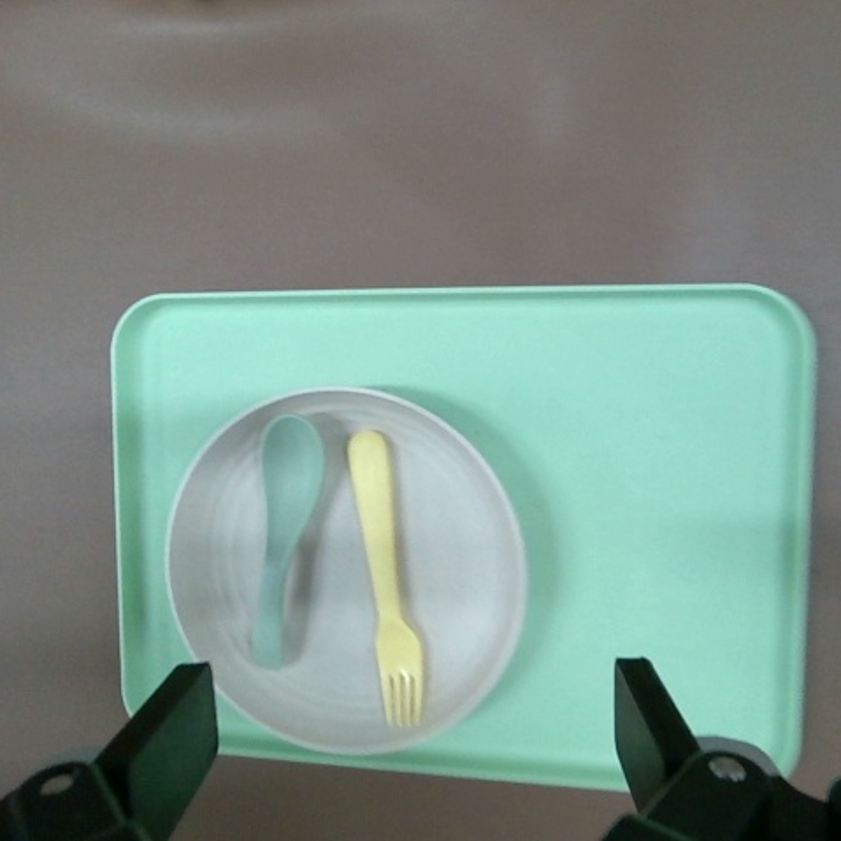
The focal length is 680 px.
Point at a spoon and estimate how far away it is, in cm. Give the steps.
Pixel: (290, 439)
Opposite edges: (283, 663), (294, 415)
Size in pixels = sqrt((294 - 283)^2 + (663 - 415)^2) = 248 px
Real size ≈ 14.0 cm
Depth = focal length * real size / size in pixels = 680 * 14.0 / 248 = 38.4 cm
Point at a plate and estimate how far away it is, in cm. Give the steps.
Pixel: (462, 557)
Opposite edges: (346, 388), (346, 752)
Size in pixels = 752 - 388 = 364 px
Real size ≈ 19.9 cm
Depth = focal length * real size / size in pixels = 680 * 19.9 / 364 = 37.2 cm
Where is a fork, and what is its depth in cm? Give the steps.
Pixel: (369, 452)
Opposite edges: (367, 431), (409, 725)
Size in pixels = sqrt((409 - 367)^2 + (725 - 431)^2) = 297 px
Real size ≈ 16.1 cm
Depth = focal length * real size / size in pixels = 680 * 16.1 / 297 = 36.9 cm
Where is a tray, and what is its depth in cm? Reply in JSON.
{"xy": [638, 416], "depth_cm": 35.3}
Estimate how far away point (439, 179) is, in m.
0.364
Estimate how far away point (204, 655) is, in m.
0.373
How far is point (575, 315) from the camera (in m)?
0.354
